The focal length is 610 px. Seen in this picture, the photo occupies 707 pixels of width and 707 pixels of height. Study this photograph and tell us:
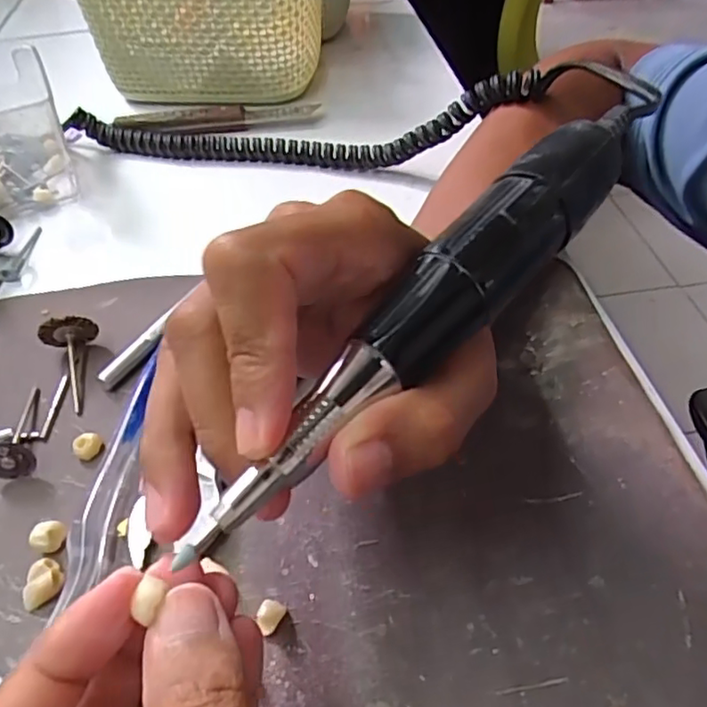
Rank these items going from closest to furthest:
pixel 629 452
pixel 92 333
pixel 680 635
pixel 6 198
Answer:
1. pixel 680 635
2. pixel 629 452
3. pixel 92 333
4. pixel 6 198

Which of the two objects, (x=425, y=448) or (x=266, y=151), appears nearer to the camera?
(x=425, y=448)

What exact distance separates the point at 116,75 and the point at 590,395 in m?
0.40

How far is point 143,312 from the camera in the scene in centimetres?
28.9

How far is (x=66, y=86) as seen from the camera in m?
0.65

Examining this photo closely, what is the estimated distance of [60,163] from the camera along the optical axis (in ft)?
1.26

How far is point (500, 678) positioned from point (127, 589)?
110 mm

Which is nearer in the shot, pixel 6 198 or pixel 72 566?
pixel 72 566

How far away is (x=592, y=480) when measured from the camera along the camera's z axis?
8.66 inches

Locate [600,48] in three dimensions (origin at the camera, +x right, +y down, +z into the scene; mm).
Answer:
(140, -172, 347)

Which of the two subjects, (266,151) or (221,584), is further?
(266,151)

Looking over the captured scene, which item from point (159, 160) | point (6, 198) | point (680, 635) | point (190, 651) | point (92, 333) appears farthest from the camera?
point (159, 160)

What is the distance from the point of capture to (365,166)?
375 mm

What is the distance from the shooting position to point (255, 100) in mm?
444

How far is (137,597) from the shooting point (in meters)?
0.13

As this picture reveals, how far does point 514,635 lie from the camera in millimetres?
185

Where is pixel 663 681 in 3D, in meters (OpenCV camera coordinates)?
(0.088, 0.093, 0.174)

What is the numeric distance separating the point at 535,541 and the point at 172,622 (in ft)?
0.41

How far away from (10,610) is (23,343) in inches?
5.18

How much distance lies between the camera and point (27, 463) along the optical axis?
0.752ft

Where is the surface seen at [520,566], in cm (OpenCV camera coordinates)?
(5.4, 6.9, 19.9)

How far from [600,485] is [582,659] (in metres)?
0.06

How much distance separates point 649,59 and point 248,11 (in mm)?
243
